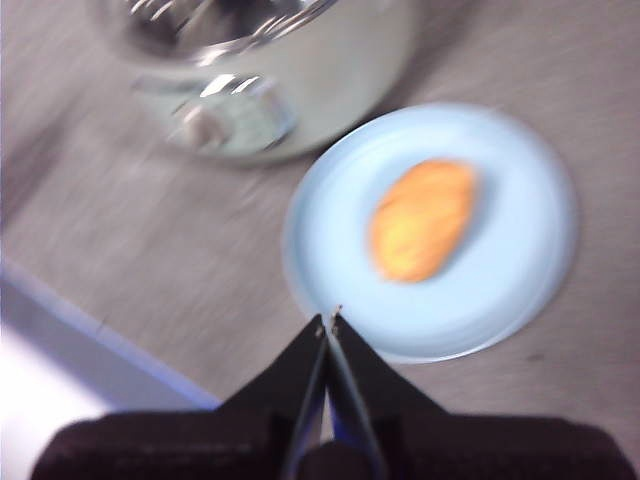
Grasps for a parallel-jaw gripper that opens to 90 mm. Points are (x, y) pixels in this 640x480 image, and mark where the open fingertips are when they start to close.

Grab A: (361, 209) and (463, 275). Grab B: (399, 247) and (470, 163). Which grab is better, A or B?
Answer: A

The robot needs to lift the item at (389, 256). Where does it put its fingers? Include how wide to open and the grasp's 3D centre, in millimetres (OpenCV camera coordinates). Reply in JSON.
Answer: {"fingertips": [[375, 201], [473, 251]], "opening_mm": 80, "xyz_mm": [67, -10, 324]}

